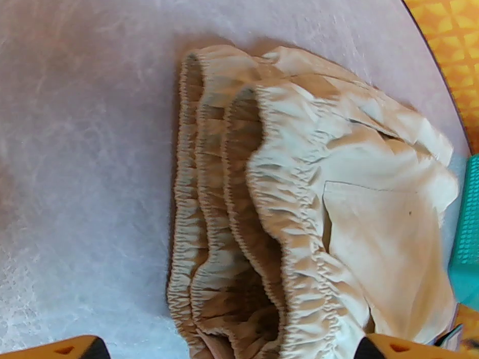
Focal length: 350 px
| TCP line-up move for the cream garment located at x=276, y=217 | right 2.8cm, then up 0.8cm |
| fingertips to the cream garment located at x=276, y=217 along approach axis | 5.0cm |
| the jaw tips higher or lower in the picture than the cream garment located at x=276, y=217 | lower |
